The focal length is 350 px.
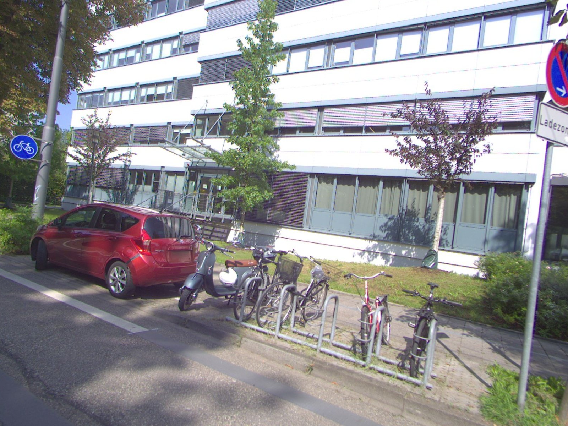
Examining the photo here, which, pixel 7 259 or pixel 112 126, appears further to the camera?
pixel 112 126

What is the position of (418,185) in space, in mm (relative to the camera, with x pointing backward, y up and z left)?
(-14665, 1088, -5475)

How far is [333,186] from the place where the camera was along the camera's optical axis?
16.4 m

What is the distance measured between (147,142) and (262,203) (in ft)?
46.6

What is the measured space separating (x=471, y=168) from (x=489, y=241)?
3756mm

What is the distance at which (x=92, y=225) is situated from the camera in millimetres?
6378

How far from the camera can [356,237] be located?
15.4m

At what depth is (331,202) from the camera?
1634 cm

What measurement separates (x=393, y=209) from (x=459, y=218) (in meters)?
2.50

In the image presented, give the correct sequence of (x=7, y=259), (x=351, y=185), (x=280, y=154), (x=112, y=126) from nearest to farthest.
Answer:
(x=7, y=259), (x=351, y=185), (x=280, y=154), (x=112, y=126)

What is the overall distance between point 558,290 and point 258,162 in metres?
9.19

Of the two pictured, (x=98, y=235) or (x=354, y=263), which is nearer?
(x=98, y=235)

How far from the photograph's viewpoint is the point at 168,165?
23800 mm

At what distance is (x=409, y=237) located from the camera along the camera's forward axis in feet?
47.6

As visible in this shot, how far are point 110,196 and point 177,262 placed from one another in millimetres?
23911

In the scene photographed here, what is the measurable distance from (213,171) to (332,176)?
8.40 metres

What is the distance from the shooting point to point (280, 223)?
1732 cm

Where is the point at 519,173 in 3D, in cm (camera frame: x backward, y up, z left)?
(-1276, 133, -824)

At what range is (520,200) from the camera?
13.6 metres

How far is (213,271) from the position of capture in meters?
5.39

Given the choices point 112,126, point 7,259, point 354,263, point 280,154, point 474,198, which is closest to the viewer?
point 7,259

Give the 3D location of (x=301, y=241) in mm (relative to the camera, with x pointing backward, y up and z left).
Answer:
(-16672, -1325, -837)

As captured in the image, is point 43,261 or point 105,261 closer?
point 105,261
